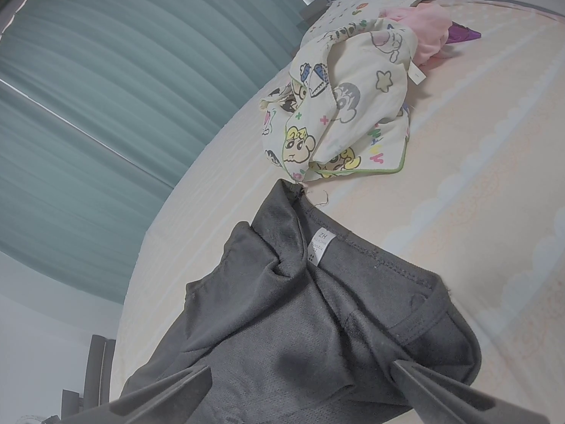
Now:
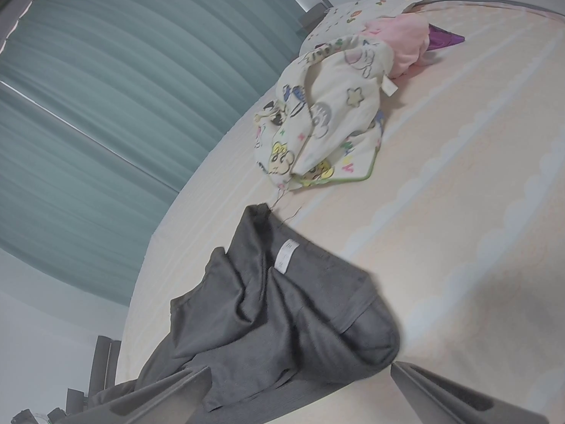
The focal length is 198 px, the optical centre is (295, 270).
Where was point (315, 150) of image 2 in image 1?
[340, 136]
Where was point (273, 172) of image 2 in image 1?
[289, 160]
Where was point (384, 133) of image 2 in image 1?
[411, 124]
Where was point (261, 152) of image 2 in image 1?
[271, 138]
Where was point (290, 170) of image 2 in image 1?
[310, 158]
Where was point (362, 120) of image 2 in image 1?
[391, 106]
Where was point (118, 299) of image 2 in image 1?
[114, 297]
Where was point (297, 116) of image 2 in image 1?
[319, 97]
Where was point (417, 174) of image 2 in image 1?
[458, 169]
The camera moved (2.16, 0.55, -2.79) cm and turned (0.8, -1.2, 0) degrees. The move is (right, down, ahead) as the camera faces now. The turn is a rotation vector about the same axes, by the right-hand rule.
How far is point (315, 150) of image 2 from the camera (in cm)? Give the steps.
Same point in image 1: (340, 136)
Lens distortion: too large to triangulate
Depth ≈ 17.0 cm
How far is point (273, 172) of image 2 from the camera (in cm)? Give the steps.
Same point in image 1: (289, 160)
Lens distortion: too large to triangulate
Depth ≈ 19.7 cm
